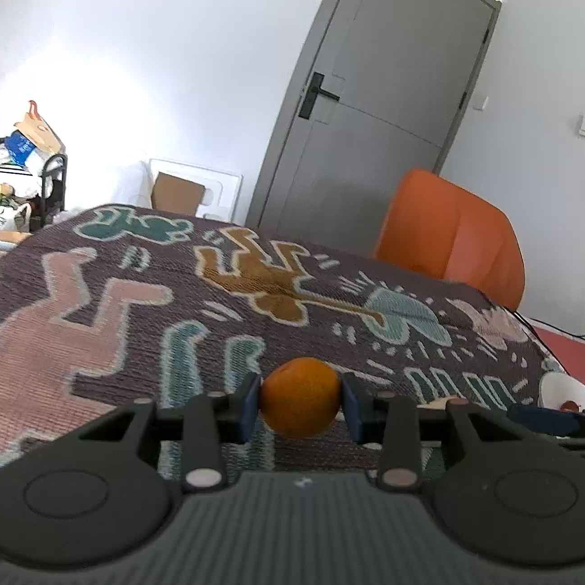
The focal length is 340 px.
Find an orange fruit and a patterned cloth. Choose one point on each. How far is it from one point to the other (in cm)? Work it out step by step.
Orange fruit: at (300, 401), depth ≈ 12.3 cm
Patterned cloth: at (117, 305), depth ≈ 22.2 cm
Offset across the image ≈ 14.0 cm
Depth offset = 22.2 − 12.3 = 9.9 cm
Straight-line distance = √(offset across the image² + depth offset²) = √(14.0² + 9.9²) = 17.1 cm
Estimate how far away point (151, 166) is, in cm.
137.1
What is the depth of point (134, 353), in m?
0.191
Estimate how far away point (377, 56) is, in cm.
123.5
